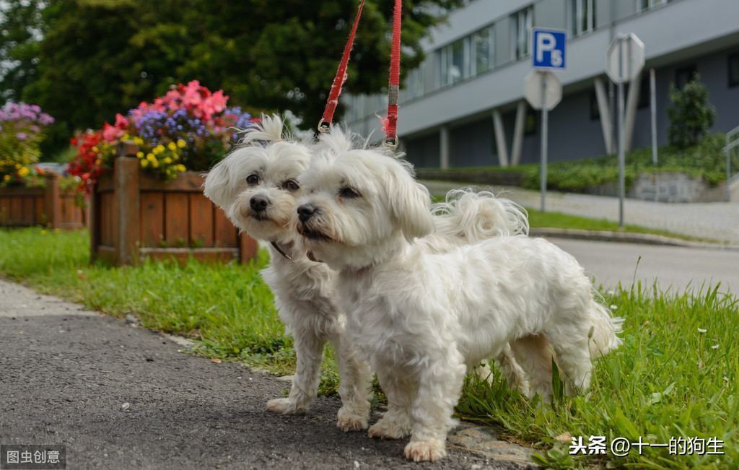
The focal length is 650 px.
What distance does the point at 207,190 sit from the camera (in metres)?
3.52

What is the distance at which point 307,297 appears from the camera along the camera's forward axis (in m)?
3.15

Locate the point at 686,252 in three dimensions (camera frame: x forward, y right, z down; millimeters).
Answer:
(9617, 4667, 255)

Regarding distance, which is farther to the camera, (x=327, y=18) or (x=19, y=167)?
(x=327, y=18)

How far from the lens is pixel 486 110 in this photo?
93.1ft

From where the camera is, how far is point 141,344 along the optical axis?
4.43m

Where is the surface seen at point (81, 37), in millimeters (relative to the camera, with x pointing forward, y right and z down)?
(29906, -13191, -9014)

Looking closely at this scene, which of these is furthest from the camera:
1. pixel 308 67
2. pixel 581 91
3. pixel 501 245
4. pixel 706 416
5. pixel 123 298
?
pixel 581 91

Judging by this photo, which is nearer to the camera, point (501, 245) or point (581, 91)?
point (501, 245)

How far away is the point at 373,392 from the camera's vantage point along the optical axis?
11.4 ft

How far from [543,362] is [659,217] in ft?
39.4

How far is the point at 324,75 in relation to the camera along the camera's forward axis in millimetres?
19344

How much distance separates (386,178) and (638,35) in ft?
69.8

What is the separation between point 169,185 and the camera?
693 cm

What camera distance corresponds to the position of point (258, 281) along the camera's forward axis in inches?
224

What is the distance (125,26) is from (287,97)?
13.1m

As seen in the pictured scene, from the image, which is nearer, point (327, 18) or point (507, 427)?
point (507, 427)

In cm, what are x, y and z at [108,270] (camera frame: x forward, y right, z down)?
(696, -278, 38)

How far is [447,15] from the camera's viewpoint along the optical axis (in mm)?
28375

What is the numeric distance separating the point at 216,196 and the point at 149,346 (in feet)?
4.76

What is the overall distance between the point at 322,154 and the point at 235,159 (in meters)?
0.89

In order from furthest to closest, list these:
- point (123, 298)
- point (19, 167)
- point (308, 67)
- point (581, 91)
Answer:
point (581, 91), point (308, 67), point (19, 167), point (123, 298)

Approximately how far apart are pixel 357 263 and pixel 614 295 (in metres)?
2.85
